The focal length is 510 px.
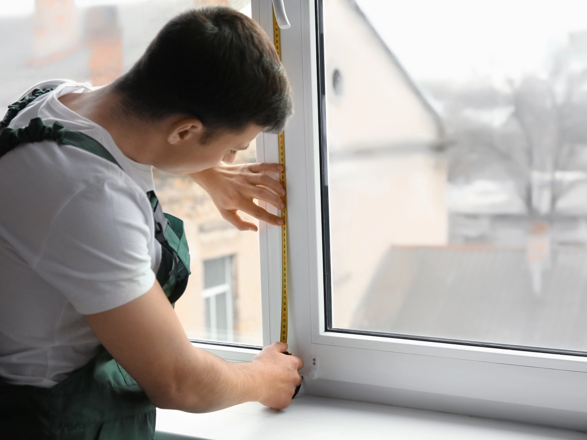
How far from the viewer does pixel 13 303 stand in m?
0.77

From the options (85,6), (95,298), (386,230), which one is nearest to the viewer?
(95,298)

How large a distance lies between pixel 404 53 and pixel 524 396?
0.71 meters

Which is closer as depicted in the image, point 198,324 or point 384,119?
point 384,119

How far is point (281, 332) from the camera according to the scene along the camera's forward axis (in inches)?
46.4

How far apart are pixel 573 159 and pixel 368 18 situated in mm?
494

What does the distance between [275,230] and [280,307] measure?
184 millimetres

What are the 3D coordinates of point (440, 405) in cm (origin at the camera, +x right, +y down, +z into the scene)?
(31, 38, 107)

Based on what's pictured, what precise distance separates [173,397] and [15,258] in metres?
0.31

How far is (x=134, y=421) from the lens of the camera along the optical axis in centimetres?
87

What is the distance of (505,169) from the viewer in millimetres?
995

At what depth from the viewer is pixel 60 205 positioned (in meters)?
0.68

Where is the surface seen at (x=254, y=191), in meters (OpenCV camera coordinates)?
(-0.08, -0.06, 1.11)

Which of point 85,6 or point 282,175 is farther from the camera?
point 85,6

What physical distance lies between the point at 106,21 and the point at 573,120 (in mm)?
1139

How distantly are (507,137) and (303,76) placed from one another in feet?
1.42

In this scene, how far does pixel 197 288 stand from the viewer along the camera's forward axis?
1.42 m

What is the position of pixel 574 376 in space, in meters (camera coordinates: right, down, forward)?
(0.51, 0.28, 0.93)

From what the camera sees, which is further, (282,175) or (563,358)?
(282,175)

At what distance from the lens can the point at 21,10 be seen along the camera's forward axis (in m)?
1.44

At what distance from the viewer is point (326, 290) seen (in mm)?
1164

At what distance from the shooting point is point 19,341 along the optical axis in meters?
0.79

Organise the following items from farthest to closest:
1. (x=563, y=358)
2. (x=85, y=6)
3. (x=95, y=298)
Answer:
1. (x=85, y=6)
2. (x=563, y=358)
3. (x=95, y=298)
